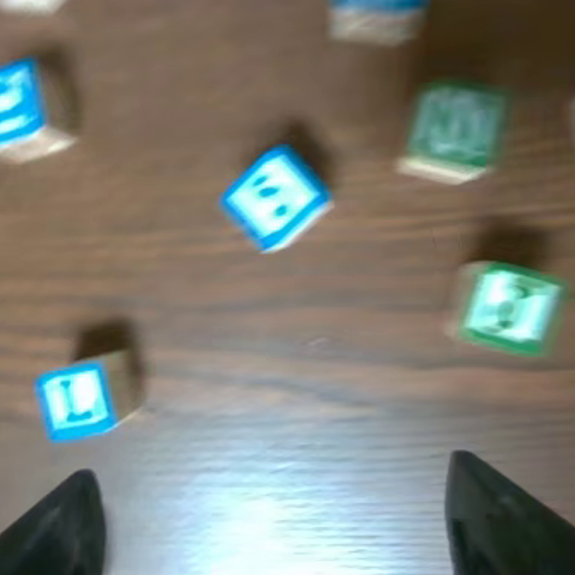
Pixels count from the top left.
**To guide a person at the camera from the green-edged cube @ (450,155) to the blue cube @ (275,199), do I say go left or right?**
left

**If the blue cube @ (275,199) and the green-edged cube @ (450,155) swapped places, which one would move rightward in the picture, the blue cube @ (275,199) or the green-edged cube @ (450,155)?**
the blue cube

